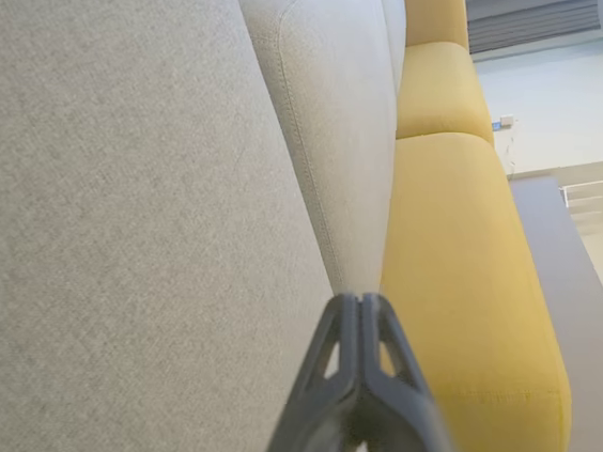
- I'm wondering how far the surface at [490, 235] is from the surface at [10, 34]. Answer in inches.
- Roughly 43.9in.
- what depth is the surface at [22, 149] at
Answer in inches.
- Approximately 7.0in.
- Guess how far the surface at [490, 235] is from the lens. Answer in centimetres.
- The camera is 116.0cm from the surface at [490, 235].
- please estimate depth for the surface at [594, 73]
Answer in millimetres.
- Maybe 2765mm.
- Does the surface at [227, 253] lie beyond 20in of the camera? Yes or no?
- no
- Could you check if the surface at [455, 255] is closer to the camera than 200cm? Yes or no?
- yes
